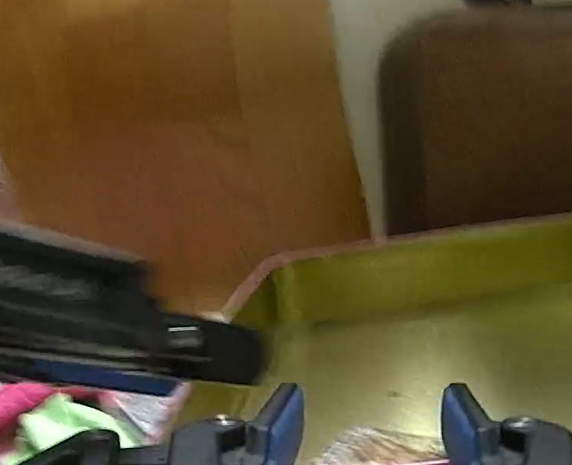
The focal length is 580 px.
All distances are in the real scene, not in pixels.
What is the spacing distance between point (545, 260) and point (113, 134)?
392 mm

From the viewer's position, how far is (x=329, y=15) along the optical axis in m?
0.451

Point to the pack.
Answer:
(373, 446)

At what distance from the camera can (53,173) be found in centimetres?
54.4

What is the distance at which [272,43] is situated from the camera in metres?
0.464

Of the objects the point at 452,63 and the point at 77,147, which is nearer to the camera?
the point at 452,63

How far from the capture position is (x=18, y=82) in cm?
54.2

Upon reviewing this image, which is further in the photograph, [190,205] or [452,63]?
[190,205]

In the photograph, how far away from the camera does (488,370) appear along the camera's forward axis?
0.342 meters

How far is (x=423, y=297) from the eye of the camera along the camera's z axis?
0.447 metres

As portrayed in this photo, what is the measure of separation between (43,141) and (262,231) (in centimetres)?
25.0

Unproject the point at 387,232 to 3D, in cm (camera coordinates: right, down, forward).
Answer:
(8.1, -0.1, 45.8)

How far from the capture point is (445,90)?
41.6cm

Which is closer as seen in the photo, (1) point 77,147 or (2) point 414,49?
(2) point 414,49

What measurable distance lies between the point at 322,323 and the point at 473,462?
362 mm

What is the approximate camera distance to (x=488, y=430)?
106mm

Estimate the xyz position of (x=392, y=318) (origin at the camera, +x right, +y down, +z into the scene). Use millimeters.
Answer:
(83, 66, 441)

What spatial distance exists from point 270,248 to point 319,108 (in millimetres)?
124
